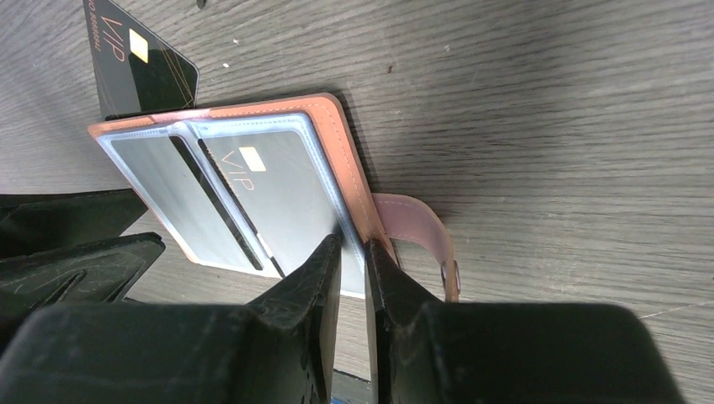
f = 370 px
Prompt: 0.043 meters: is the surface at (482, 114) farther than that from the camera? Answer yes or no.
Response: Yes.

